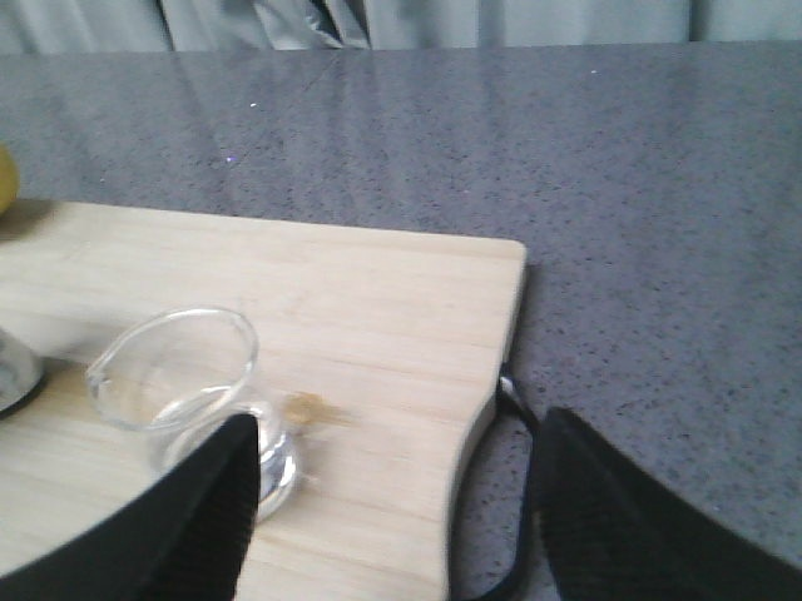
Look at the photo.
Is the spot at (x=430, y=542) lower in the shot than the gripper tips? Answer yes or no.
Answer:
yes
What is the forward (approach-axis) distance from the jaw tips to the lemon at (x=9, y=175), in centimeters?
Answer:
26.5
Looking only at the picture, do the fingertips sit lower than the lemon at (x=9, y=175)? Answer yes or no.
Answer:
yes
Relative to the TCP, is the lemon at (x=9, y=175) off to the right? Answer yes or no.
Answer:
no
